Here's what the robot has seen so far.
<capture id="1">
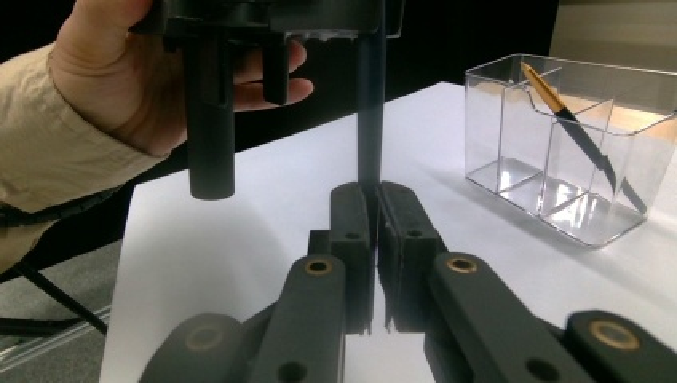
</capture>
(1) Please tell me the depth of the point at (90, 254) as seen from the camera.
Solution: 143.6 cm.
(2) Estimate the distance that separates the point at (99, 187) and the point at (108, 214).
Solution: 131.7 cm.
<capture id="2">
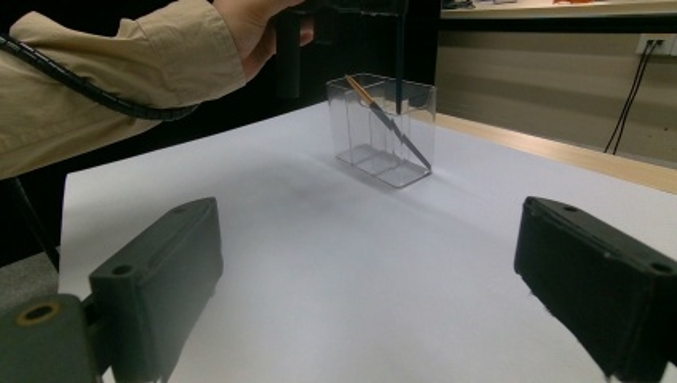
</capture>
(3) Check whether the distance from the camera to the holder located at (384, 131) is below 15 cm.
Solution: No.
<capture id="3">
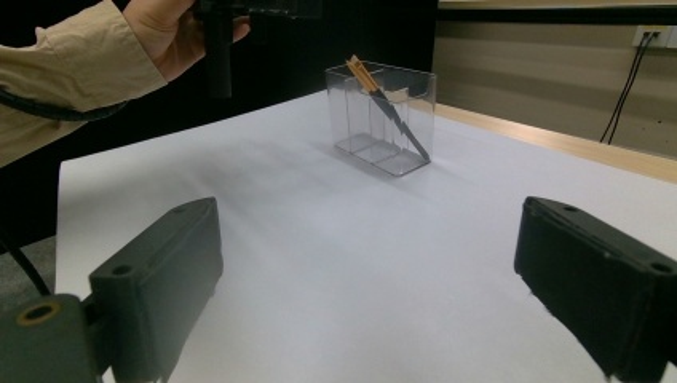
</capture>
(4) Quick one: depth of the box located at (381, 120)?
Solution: 36.6 cm.
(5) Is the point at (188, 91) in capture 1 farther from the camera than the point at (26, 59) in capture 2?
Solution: No.
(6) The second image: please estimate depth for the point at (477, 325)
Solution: 22.4 cm.
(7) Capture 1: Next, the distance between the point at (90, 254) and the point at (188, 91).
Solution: 162.2 cm.
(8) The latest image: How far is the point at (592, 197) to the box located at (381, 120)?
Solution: 21.2 cm.
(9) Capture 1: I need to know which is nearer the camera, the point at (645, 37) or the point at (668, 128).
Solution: The point at (668, 128).
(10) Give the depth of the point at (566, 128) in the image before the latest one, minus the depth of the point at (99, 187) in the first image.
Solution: 117.8 cm.
